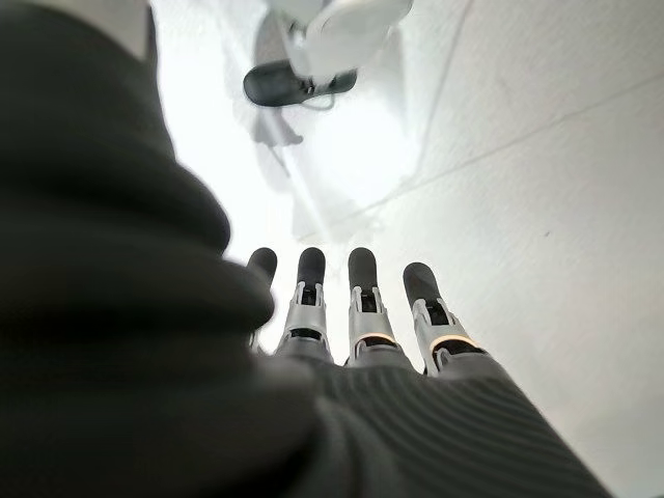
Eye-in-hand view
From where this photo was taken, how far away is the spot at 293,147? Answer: It's about 56.5 centimeters away.
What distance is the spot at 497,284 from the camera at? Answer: About 60.1 centimeters.
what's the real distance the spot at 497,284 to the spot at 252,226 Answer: approx 49.5 centimeters
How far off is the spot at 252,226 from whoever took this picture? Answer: Its depth is about 62.4 centimeters.
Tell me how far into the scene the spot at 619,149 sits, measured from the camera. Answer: I'd estimate 49.7 centimeters.
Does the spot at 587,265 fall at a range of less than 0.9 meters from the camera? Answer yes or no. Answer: yes
